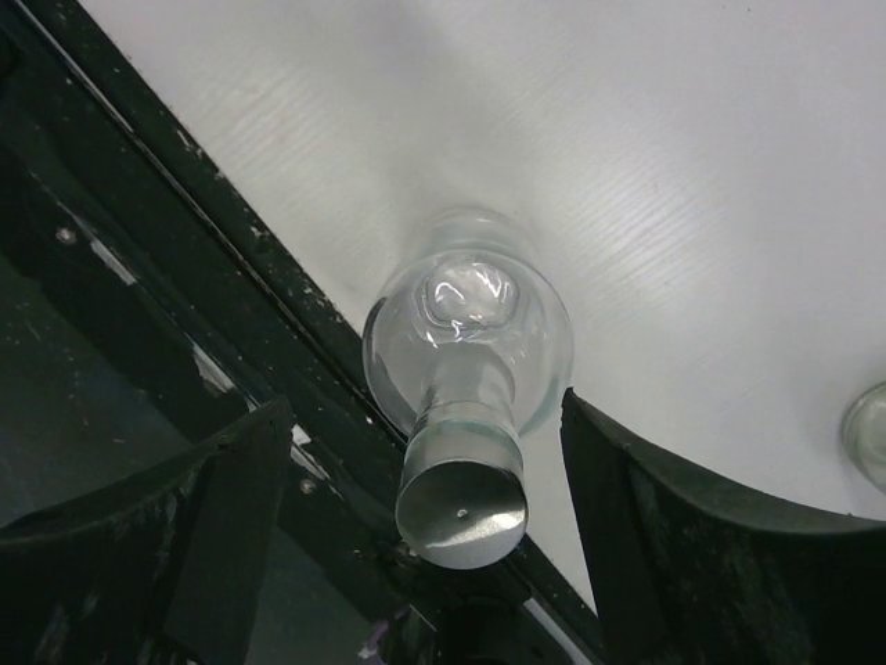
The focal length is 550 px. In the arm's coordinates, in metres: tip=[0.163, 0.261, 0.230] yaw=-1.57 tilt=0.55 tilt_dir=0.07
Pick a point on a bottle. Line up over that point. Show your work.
Bottle: at (468, 331)
Where the gripper would land: (438, 328)
Offset right in the image ~ 0.012 m
Offset up in the image ~ -0.001 m
Image right, in the arm's axes = (cos(yaw), sin(yaw)) = (cos(-1.57), sin(-1.57)) = (0.001, -1.000)
Image up, in the arm's axes = (-sin(yaw), cos(yaw)) = (1.000, 0.001)
Move = offset right * image right + offset up * image up = 0.012 * (0.001, -1.000) + (-0.001) * (1.000, 0.001) = (-0.001, -0.012) m
Target = tip + move = (0.163, 0.261) + (-0.001, -0.012) = (0.162, 0.249) m
Distance to move = sqrt((-0.001)**2 + (-0.012)**2) = 0.012 m
Lined up before moving (within 0.02 m)? 0.012 < 0.02, so yes
